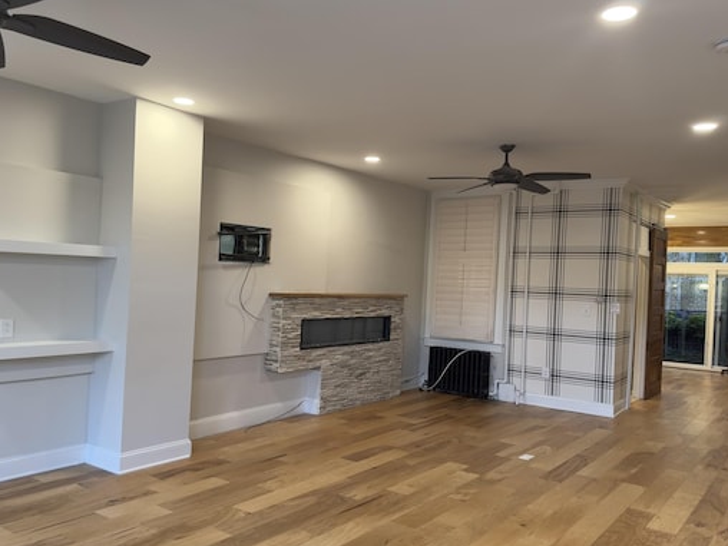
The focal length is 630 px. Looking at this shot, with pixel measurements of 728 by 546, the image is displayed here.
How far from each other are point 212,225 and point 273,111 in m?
1.17

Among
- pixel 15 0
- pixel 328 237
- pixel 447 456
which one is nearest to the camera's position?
pixel 15 0

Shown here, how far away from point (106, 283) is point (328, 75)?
6.77ft

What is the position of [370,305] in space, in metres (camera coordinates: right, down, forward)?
(0.07, 0.35, 6.74)

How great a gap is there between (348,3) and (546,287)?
5140 mm

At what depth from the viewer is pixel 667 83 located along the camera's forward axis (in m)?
3.57

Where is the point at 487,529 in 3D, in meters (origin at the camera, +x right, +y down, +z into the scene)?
(0.68, 1.41, 3.47)

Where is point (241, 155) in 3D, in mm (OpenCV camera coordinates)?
(-1064, -1018, 5412)

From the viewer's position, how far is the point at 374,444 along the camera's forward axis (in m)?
5.10

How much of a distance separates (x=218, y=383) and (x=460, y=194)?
13.0ft

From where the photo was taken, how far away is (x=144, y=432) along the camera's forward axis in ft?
13.9

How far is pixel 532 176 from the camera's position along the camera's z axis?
5.16m

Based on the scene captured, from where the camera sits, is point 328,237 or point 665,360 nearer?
point 328,237

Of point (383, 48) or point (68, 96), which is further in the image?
point (68, 96)

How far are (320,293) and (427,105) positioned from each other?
246cm

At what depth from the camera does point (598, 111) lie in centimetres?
417

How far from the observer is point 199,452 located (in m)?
4.63

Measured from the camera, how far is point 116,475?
402cm

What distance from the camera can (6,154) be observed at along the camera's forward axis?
384 cm

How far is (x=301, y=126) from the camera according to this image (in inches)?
189

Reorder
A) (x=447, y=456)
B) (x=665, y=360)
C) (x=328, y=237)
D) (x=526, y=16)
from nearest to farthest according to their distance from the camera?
(x=526, y=16), (x=447, y=456), (x=328, y=237), (x=665, y=360)

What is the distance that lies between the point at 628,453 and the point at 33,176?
4970 mm
